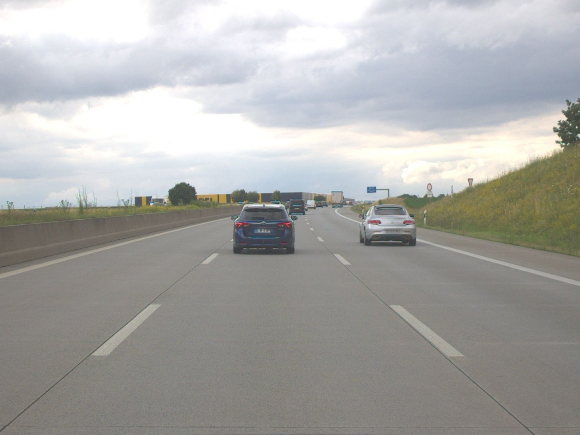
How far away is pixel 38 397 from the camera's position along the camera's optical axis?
9.53 metres

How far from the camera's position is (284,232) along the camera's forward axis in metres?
33.3

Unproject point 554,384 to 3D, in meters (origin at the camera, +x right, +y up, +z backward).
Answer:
(2.23, -1.39, -10.46)

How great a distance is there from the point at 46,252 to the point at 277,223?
20.3 feet

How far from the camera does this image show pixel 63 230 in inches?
1371

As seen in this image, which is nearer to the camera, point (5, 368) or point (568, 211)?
point (5, 368)

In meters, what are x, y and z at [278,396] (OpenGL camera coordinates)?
(-0.09, -1.40, -9.76)

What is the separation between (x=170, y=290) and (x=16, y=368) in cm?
987

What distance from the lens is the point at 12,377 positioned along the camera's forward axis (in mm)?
10693

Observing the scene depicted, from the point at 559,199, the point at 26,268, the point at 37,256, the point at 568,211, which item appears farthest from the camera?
the point at 559,199

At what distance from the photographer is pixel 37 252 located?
30.6m

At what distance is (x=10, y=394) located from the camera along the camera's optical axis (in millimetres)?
9745

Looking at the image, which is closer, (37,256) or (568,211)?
(37,256)

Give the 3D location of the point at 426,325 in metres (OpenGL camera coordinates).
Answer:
(1.69, -1.32, -15.34)

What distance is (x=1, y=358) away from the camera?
11987 millimetres

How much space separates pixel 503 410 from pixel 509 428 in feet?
2.21

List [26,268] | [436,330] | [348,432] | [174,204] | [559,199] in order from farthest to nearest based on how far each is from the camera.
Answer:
1. [174,204]
2. [559,199]
3. [26,268]
4. [436,330]
5. [348,432]

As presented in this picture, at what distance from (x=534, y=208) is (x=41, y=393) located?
5996 cm

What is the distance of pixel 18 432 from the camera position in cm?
821

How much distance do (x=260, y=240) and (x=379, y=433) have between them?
2529 cm

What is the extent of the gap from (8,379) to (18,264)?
18247 mm

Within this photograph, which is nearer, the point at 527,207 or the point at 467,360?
the point at 467,360

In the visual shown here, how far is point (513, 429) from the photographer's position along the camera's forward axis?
847 cm
